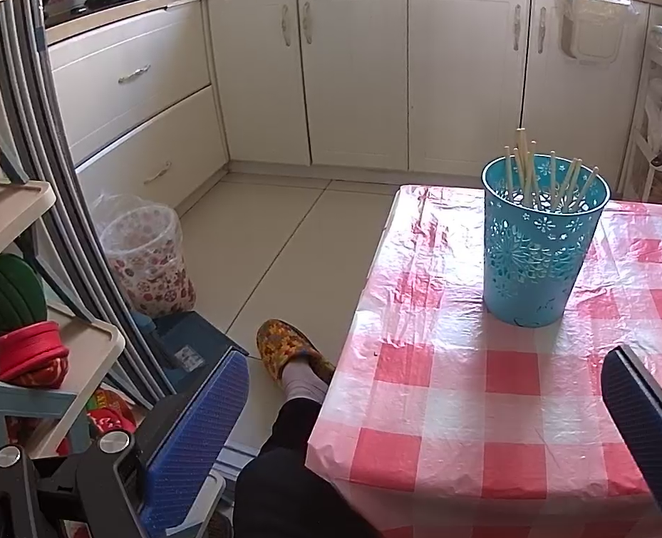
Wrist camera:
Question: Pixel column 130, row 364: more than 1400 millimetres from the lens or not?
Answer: no

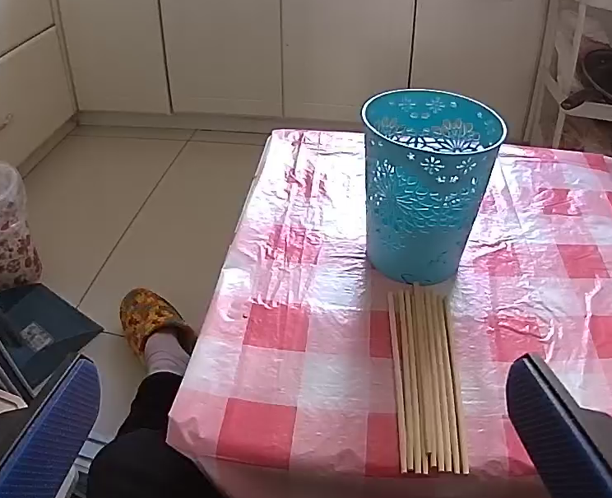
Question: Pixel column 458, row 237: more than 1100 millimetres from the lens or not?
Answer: no

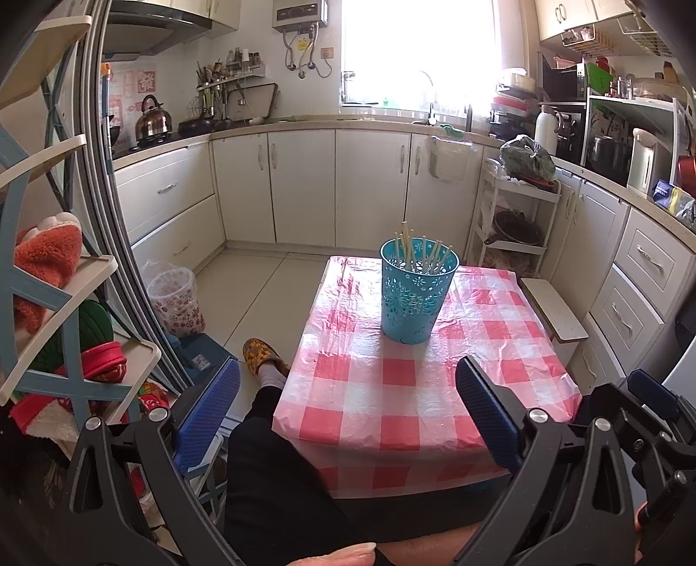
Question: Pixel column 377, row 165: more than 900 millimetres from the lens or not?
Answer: yes

